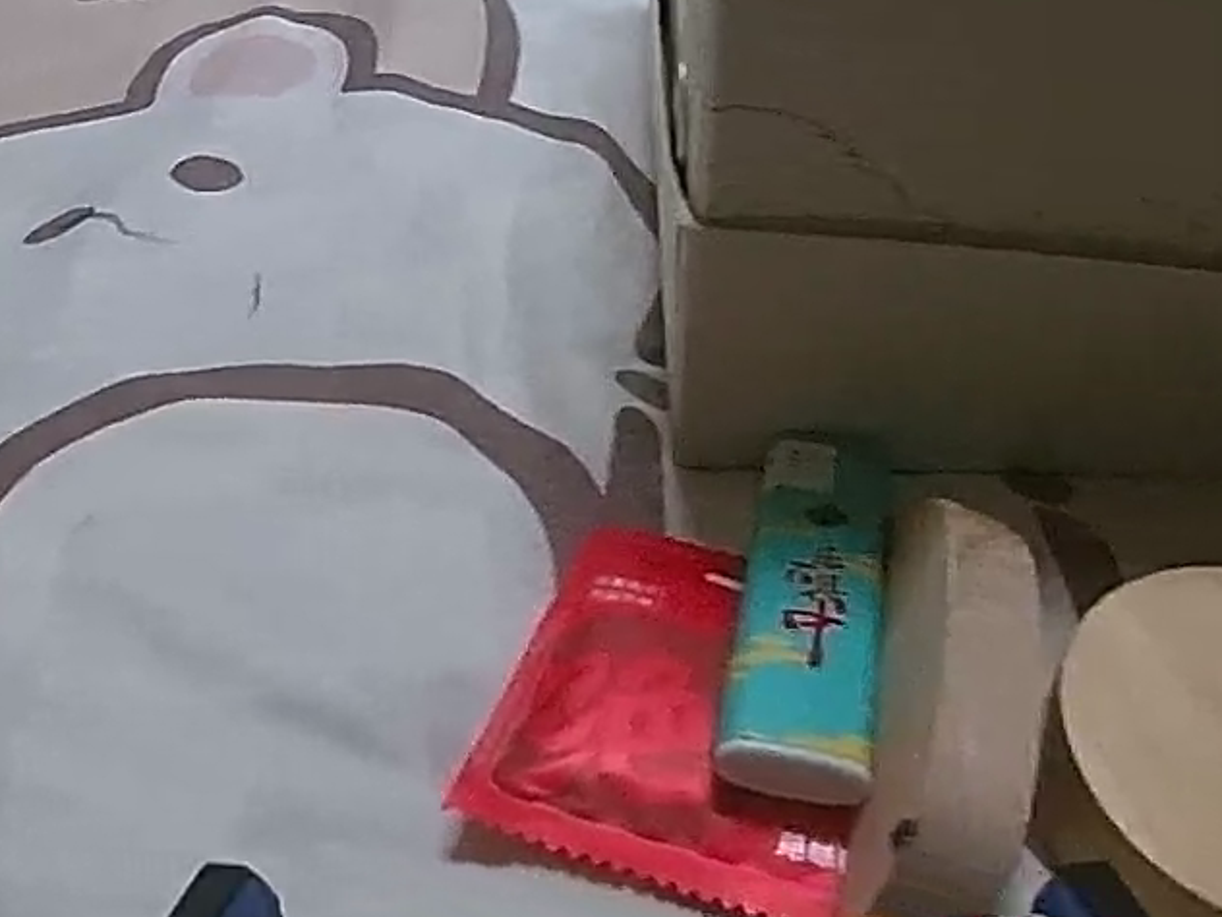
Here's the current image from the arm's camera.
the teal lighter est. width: 2.0 centimetres
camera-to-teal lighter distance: 16.2 centimetres
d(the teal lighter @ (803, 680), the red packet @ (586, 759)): 3.2 centimetres
